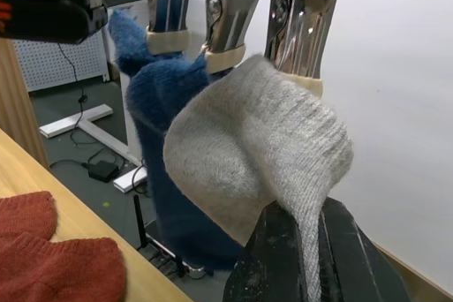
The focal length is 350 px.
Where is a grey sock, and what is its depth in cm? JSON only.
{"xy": [254, 141], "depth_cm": 8.8}
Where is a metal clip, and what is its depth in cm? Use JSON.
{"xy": [301, 11], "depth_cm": 8.2}
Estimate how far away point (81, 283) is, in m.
0.230
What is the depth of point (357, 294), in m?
0.060
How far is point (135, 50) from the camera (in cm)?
15.0
